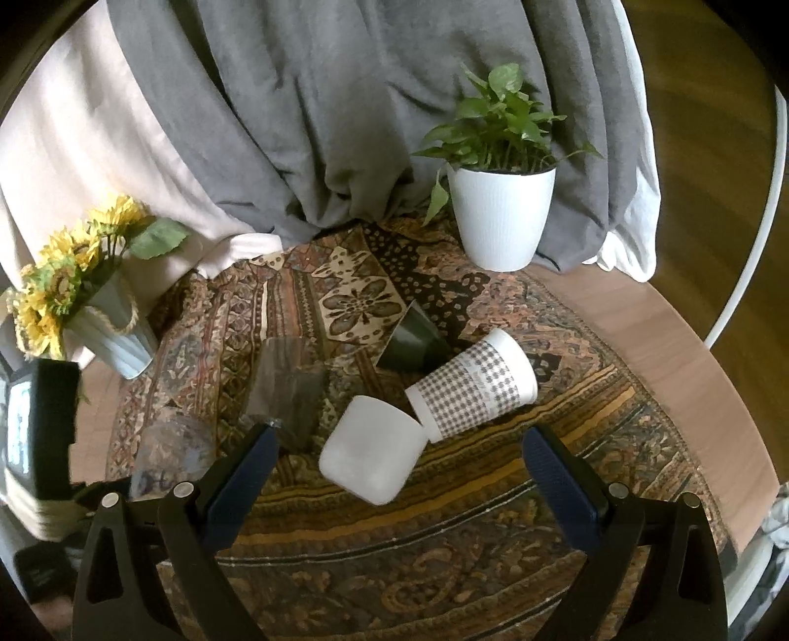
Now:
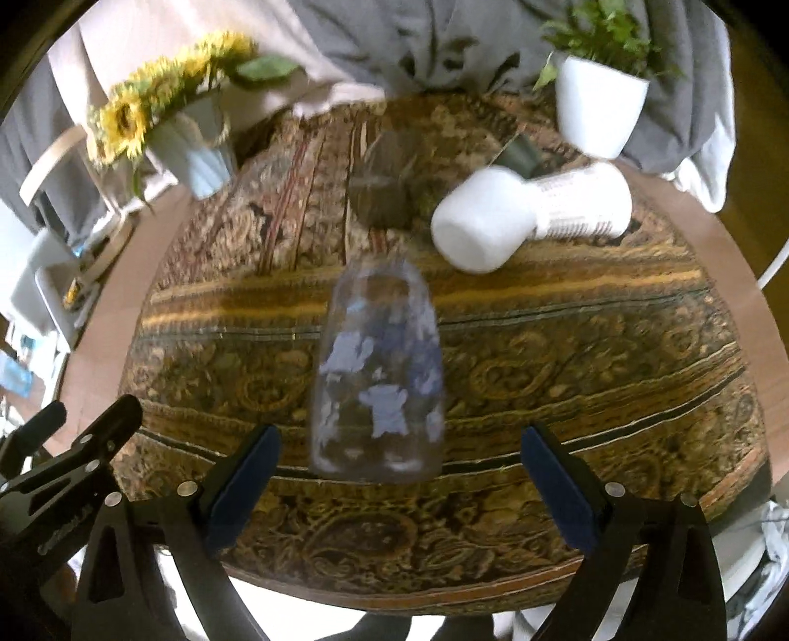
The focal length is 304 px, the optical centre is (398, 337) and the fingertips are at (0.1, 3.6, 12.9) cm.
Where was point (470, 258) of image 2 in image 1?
[363, 497]
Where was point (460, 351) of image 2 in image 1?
[369, 578]
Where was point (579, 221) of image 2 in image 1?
[476, 412]
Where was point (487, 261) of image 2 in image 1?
[381, 498]
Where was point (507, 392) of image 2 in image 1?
[416, 605]
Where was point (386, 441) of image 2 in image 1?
out of view
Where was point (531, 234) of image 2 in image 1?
[427, 445]
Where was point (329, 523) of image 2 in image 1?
out of view
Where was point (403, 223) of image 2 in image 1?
[303, 445]
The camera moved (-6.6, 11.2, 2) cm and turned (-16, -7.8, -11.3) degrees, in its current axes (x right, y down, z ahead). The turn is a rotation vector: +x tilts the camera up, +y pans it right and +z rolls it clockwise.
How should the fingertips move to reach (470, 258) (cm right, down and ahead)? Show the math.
Same point in image 1: (363, 497)
Lens distortion: too large to triangulate
Depth by eye ~ 21.0 cm
Right of the camera ~ 5.2 cm
Down from the camera ~ -5.8 cm
Offset = (right, down, depth) - fingertips = (5.2, -5.8, 21.0) - (0.1, 3.6, 12.9) = (5.1, -9.4, 8.1) cm
If I closed now, would that point be between the fingertips? no
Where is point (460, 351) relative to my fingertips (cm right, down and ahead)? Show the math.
Same point in image 1: (369, 578)
Lens distortion: too large to triangulate
Depth by eye ~ 20.3 cm
Right of the camera = (x - centre x) * depth / focal length = (460 - 398) * 20.3 / 304 = 4.1 cm
Down from the camera = (y - centre y) * depth / focal length = (351 - 337) * 20.3 / 304 = 0.9 cm
Offset = (right, down, depth) - fingertips = (4.1, 0.9, 20.3) - (0.1, 3.6, 12.9) = (4.0, -2.7, 7.4) cm
If I closed now, would that point be between the fingertips? no
